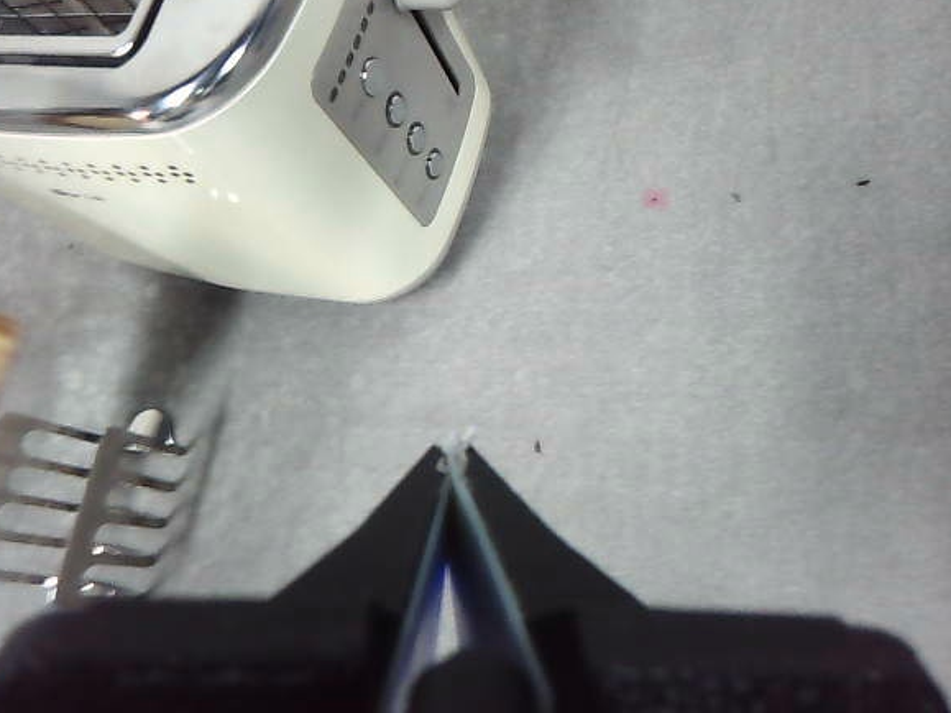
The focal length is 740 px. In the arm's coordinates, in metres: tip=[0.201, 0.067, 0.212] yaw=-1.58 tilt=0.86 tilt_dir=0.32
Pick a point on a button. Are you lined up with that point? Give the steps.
Button: at (395, 105)
Where the gripper would land if lowered straight down: (631, 573)
Offset right in the picture ≈ -0.063 m
Offset up in the picture ≈ 0.168 m
Picture right, in the arm's axes = (cos(yaw), sin(yaw)) = (cos(-1.58), sin(-1.58)) = (-0.009, -1.000)
Picture up, in the arm's axes = (-sin(yaw), cos(yaw)) = (1.000, -0.009)
Move = offset right × picture right + offset up × picture up = -0.063 × (-0.009, -1.000) + 0.168 × (1.000, -0.009) = (0.169, 0.061) m
New position = tip + move = (0.201, 0.067) + (0.169, 0.061) = (0.370, 0.128) m
Length of the move = √(0.169² + 0.061²) = 0.180 m
Lined up (within 0.02 m)? 0.180 ≥ 0.02, so no
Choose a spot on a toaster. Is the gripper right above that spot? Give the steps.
Toaster: at (245, 105)
Where the gripper would land if lowered straight down: (631, 573)
Offset right in the picture ≈ -0.086 m
Offset up in the picture ≈ 0.127 m
Picture right, in the arm's axes = (cos(yaw), sin(yaw)) = (cos(-1.58), sin(-1.58)) = (-0.009, -1.000)
Picture up, in the arm's axes = (-sin(yaw), cos(yaw)) = (1.000, -0.009)
Move = offset right × picture right + offset up × picture up = -0.086 × (-0.009, -1.000) + 0.127 × (1.000, -0.009) = (0.128, 0.085) m
New position = tip + move = (0.201, 0.067) + (0.128, 0.085) = (0.329, 0.152) m
Length of the move = √(0.128² + 0.085²) = 0.154 m
Lined up (within 0.02 m)? 0.154 ≥ 0.02, so no
